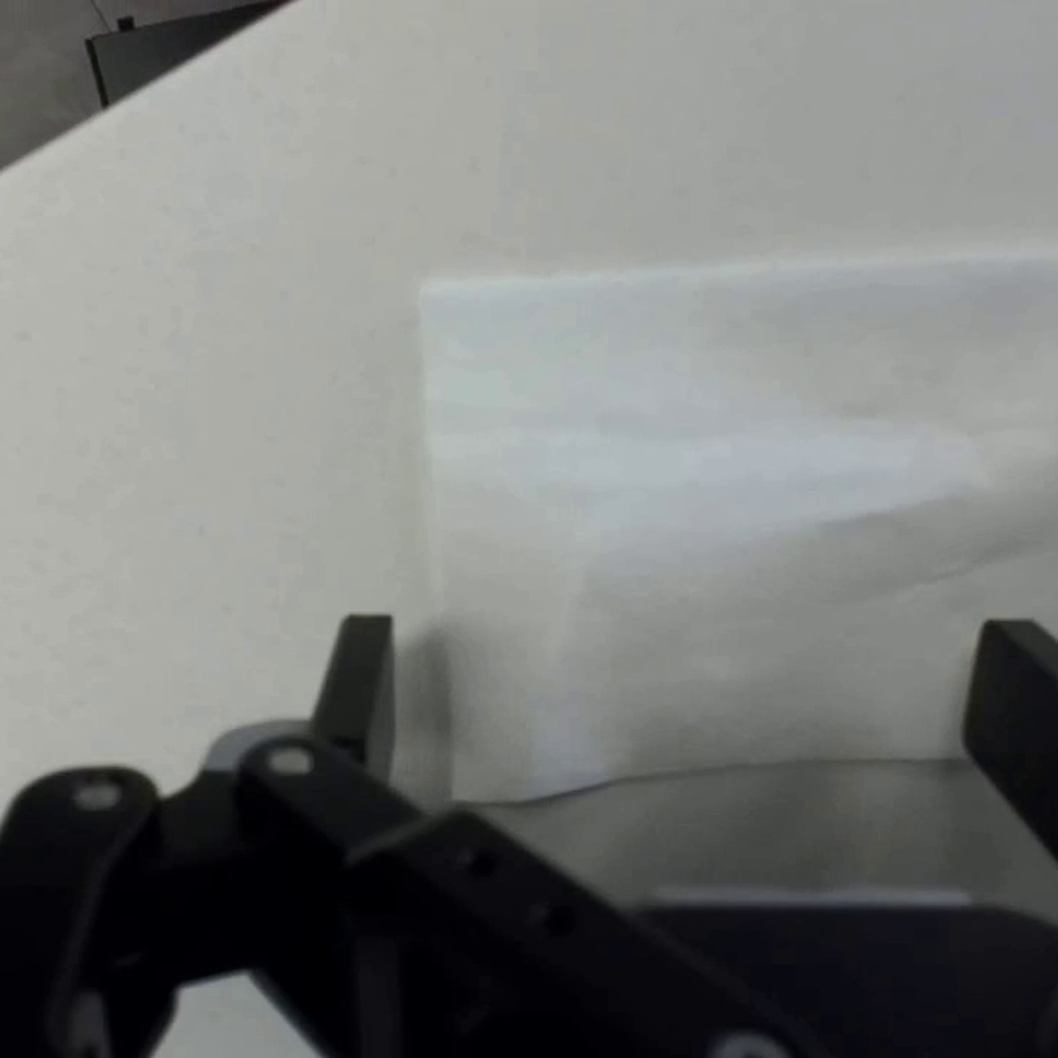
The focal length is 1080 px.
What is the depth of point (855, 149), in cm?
16.5
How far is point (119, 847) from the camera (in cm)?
10.0
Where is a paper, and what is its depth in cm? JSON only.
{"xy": [791, 465], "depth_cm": 17.0}
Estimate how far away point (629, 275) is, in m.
0.165
